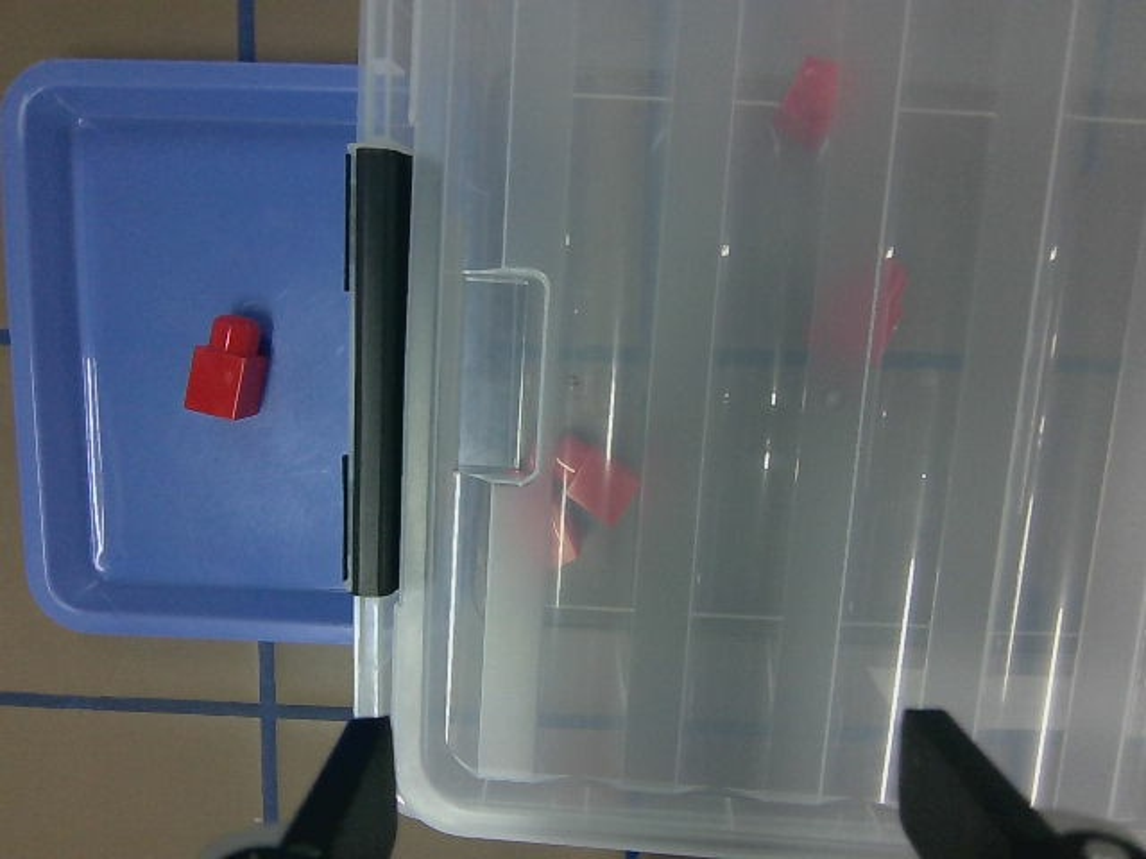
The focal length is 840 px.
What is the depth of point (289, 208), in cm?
49.3
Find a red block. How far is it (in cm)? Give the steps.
Location: (228, 367)
Endpoints: (219, 415), (239, 317)
Span in pixels = √((239 − 219)² + (415 − 317)²) = 100 px
Physical span ≈ 6.0 cm
Distance = focal length × physical span ÷ span in pixels = 840 × 6.0 ÷ 100 = 50.4 cm
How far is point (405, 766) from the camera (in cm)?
29.9
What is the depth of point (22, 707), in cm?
55.9
